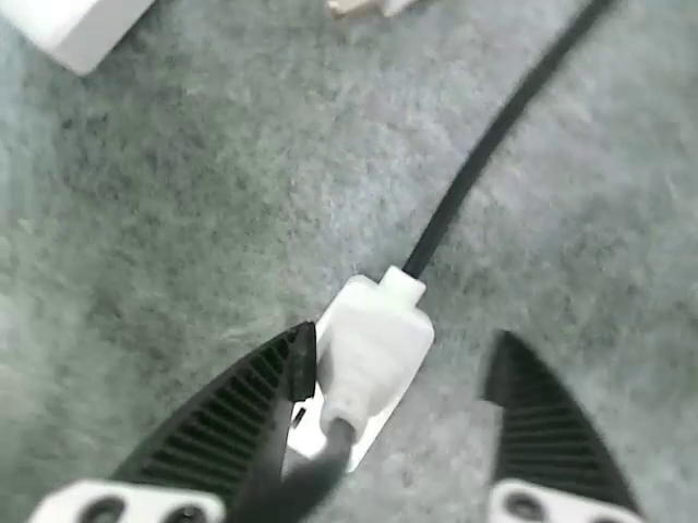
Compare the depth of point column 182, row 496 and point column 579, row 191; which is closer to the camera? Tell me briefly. Point column 182, row 496.
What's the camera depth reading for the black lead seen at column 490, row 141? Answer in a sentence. Its depth is about 0.137 m.
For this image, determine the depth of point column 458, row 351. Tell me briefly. 0.145 m or so.
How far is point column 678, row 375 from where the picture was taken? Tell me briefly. About 0.140 m.
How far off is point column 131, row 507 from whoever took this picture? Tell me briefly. 0.070 m or so.
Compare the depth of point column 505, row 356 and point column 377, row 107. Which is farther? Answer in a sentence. It's point column 377, row 107.
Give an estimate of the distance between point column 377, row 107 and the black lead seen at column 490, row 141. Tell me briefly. About 0.033 m.
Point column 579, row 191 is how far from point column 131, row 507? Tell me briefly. approx 0.127 m
